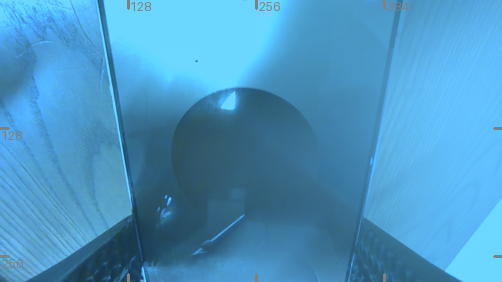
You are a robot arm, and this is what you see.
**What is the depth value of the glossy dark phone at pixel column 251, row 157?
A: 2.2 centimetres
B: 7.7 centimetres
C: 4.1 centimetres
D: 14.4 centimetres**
B

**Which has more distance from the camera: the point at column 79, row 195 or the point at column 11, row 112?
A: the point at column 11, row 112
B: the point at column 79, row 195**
B

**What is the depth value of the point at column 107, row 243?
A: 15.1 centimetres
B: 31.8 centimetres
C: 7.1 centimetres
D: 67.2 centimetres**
C

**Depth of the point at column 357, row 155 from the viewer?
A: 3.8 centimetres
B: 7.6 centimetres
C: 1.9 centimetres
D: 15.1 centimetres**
B

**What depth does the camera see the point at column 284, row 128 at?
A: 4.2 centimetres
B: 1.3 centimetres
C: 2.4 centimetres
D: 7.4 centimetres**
D

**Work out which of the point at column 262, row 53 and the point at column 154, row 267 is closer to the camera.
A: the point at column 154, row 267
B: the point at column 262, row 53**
B

